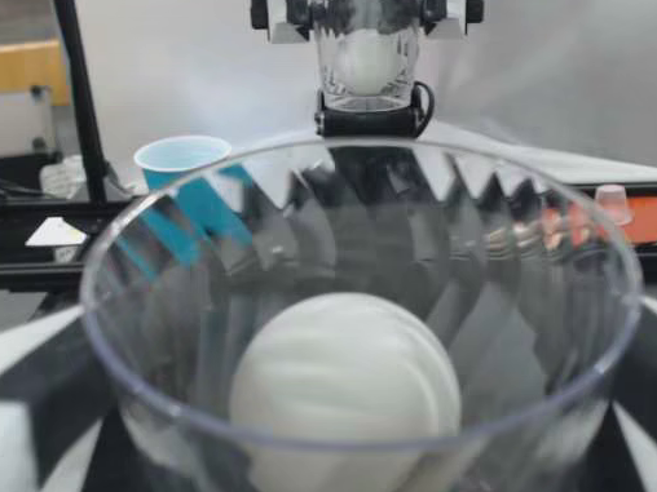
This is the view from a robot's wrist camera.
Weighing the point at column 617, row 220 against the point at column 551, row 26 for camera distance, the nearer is the point at column 617, row 220.
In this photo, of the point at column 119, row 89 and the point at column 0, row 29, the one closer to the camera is the point at column 119, row 89.
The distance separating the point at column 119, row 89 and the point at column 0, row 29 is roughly 4.968 m.
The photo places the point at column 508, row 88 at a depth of 1.079 m.
